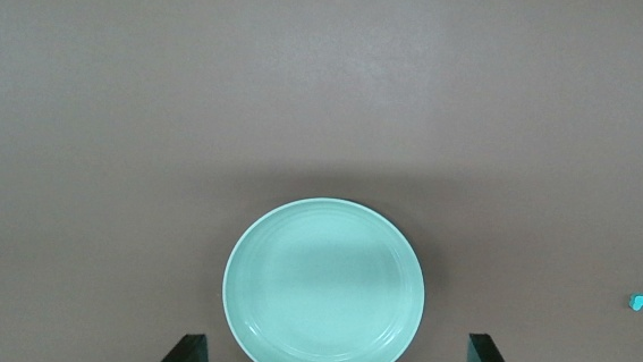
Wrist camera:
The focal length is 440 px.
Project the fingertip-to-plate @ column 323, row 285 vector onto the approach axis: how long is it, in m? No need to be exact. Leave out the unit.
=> 0.28
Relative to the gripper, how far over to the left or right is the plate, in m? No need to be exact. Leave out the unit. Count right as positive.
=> -0.03
